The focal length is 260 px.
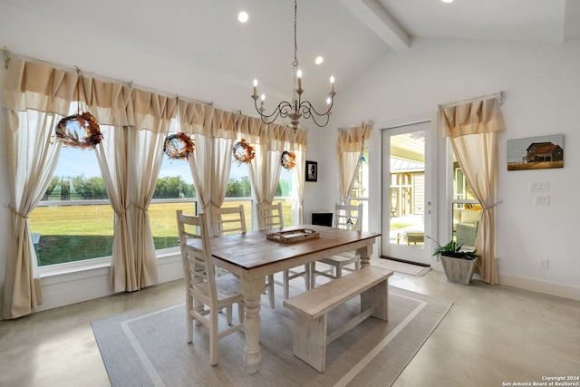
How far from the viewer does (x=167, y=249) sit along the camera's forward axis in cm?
350

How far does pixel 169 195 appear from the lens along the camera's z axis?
347cm

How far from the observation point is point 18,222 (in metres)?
2.39

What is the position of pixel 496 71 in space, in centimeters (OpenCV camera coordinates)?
(261, -155, 326)

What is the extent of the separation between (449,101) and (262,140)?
2805mm

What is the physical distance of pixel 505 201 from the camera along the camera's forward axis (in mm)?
3219

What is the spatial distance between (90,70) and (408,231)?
15.5 ft

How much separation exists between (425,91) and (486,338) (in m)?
3.27

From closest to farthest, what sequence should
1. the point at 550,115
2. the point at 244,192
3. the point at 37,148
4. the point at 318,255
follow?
the point at 318,255
the point at 37,148
the point at 550,115
the point at 244,192

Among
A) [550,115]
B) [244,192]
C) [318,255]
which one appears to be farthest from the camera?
[244,192]

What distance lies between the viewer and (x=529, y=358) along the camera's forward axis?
6.02ft

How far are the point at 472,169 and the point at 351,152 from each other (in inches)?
75.6

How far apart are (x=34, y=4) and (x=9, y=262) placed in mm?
2399

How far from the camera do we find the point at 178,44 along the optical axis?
10.4 feet

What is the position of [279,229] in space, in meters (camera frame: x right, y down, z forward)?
(-0.12, 0.42, 2.97)

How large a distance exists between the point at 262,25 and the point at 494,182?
3.53 m

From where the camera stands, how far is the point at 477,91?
11.2 feet

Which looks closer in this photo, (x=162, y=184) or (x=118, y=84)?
(x=118, y=84)

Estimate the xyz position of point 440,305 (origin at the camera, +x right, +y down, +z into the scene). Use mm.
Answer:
(1559, 1161, 2658)

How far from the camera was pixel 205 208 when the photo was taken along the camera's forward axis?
356cm

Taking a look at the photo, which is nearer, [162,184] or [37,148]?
[37,148]

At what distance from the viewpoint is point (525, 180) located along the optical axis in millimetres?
3086

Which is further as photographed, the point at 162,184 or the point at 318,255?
the point at 162,184
